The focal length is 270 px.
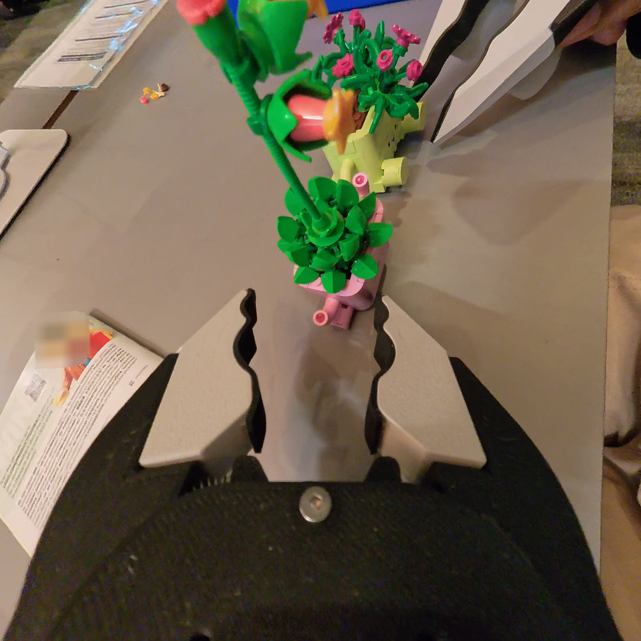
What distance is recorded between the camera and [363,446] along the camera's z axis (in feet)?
0.462

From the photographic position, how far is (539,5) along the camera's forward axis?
0.423 ft

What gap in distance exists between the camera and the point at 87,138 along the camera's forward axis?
320mm

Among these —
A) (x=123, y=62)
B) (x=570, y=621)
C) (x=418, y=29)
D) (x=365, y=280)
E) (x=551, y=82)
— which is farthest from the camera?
(x=123, y=62)

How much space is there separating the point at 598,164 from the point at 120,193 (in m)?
0.382

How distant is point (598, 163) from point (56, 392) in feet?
1.233

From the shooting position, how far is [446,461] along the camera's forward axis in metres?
0.061

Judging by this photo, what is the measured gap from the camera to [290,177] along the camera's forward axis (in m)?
0.073

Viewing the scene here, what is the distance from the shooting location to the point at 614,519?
6.36 inches

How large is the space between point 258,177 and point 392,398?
221 mm

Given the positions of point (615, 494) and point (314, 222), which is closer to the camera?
point (314, 222)

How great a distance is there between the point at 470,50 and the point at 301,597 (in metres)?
0.284

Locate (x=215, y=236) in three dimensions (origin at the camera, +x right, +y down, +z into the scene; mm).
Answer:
(-85, -67, 217)

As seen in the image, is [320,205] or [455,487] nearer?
[455,487]

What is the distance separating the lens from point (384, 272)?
171 millimetres

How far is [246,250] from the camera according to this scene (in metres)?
0.205

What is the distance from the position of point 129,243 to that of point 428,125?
0.870ft

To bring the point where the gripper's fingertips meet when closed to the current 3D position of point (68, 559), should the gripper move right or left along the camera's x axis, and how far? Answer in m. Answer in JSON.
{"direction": "left", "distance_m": 0.043}

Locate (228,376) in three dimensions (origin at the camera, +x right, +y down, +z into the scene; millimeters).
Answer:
(-28, 17, 83)

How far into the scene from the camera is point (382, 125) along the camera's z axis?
0.160 meters

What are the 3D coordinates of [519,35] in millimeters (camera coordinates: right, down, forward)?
(100, -143, 135)

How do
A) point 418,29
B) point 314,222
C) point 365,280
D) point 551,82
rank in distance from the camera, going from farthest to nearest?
1. point 418,29
2. point 551,82
3. point 365,280
4. point 314,222

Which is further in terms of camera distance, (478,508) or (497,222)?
(497,222)

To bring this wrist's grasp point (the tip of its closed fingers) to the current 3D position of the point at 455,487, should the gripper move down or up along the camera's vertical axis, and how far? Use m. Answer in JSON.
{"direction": "down", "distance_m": 0.050}

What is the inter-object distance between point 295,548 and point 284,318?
14.0 cm

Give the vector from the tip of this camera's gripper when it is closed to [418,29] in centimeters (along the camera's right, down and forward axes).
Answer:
(8.8, -24.6, 8.8)

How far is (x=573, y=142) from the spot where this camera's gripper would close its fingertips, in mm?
187
